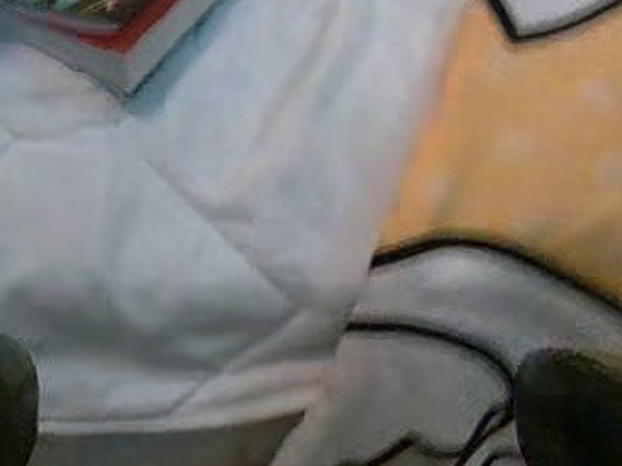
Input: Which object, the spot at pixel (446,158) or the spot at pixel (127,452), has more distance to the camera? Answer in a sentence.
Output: Measured from the camera, the farther of the spot at pixel (446,158) and the spot at pixel (127,452) is the spot at pixel (127,452).
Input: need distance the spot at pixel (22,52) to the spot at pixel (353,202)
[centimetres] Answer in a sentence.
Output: The spot at pixel (22,52) and the spot at pixel (353,202) are 13.2 cm apart.
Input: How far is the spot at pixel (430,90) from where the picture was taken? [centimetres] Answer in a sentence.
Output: Judging by eye, the spot at pixel (430,90) is 27.2 cm from the camera.
